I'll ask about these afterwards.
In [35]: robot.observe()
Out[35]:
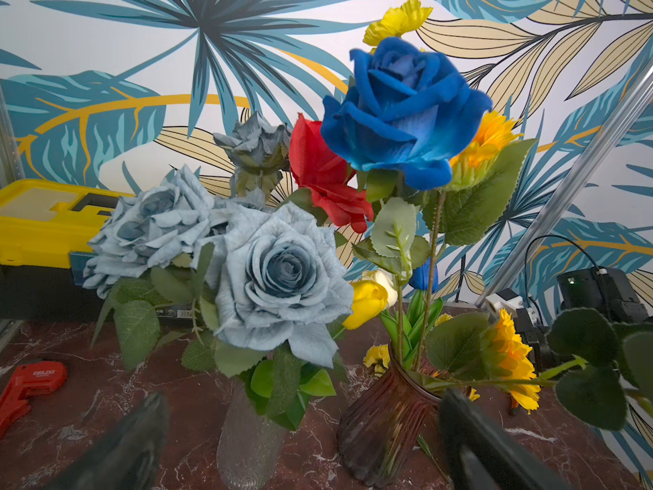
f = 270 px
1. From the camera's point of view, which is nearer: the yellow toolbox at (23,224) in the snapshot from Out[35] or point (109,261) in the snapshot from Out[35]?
point (109,261) in the snapshot from Out[35]
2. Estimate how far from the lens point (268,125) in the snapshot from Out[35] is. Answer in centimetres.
24.4
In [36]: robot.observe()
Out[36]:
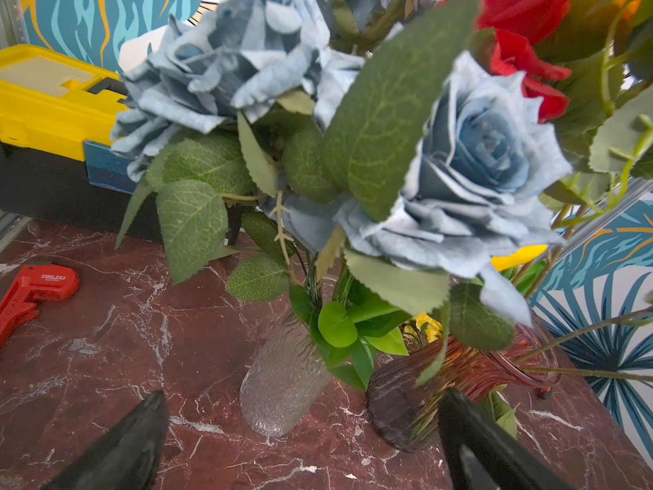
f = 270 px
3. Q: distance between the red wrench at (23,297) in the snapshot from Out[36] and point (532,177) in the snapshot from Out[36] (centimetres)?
46.6
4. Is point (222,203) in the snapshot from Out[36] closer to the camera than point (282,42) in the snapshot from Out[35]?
yes
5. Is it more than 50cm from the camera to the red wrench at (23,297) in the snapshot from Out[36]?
no
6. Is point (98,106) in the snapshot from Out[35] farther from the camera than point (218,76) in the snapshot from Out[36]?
yes
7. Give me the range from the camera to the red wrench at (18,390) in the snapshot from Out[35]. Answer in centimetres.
32.9
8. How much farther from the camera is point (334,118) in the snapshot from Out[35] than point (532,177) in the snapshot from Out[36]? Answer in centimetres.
3.4
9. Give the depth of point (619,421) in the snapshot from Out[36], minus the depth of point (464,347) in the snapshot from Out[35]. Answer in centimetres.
30.8
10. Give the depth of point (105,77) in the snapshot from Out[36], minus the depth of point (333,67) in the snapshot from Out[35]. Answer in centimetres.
-13.4
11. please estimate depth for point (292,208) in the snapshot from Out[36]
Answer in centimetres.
12.5
